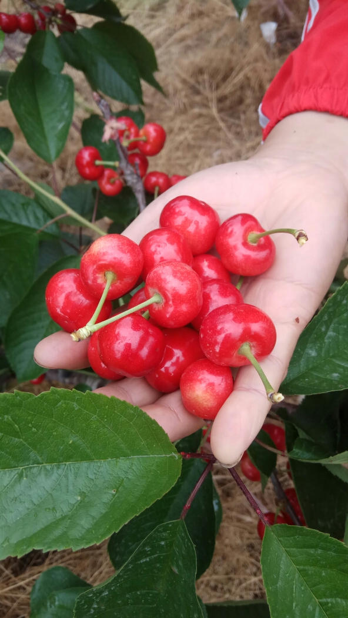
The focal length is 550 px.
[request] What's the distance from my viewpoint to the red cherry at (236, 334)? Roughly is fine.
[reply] 17 cm
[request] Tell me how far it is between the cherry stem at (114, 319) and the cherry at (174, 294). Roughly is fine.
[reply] 2 cm
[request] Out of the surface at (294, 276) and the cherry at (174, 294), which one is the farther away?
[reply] the surface at (294, 276)
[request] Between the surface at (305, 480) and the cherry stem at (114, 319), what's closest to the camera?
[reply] the cherry stem at (114, 319)
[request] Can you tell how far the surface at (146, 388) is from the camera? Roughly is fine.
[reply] 21 cm
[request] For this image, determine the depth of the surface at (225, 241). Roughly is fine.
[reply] 21 cm
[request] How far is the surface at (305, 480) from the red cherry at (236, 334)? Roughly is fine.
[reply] 8 cm
